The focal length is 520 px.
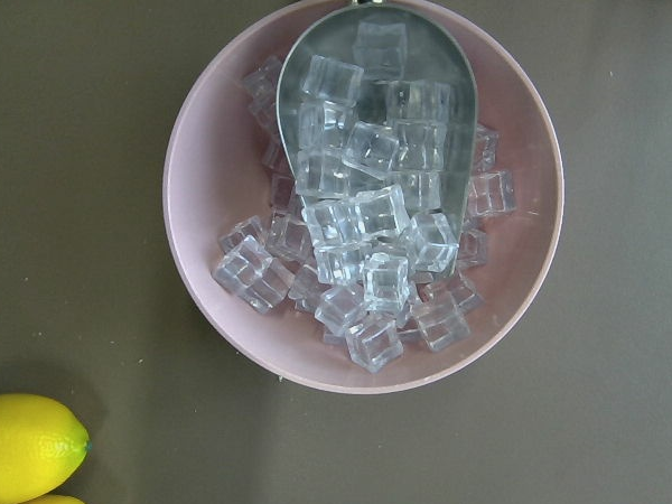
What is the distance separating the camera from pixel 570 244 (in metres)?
0.353

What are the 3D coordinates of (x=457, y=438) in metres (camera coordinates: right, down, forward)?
(0.086, 0.131, 0.364)

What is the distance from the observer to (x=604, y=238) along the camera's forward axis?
35.1 centimetres

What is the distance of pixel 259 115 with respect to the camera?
0.308m

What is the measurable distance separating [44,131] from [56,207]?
5.3cm

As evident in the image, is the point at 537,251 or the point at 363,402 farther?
the point at 363,402

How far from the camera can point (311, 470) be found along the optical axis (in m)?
0.368

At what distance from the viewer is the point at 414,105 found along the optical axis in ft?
0.868

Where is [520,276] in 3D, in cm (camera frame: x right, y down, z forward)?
(9.9, 1.3, 27.8)

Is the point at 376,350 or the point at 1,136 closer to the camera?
the point at 376,350

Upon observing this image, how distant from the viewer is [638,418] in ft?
1.177

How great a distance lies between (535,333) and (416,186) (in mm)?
160

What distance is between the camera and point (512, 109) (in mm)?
273

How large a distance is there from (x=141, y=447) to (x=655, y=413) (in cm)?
36.3

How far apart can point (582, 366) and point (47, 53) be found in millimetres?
427

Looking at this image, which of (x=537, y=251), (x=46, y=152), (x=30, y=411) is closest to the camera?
(x=537, y=251)

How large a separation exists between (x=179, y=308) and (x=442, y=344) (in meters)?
0.186

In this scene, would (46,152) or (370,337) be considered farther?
(46,152)

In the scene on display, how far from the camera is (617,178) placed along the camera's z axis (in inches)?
13.72

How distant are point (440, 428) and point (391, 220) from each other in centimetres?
17.6

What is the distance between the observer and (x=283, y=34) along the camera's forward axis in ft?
0.878

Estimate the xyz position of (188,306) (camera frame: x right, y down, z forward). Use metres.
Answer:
(-0.103, 0.038, 0.364)

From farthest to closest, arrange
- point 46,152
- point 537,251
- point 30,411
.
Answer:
point 46,152 → point 30,411 → point 537,251
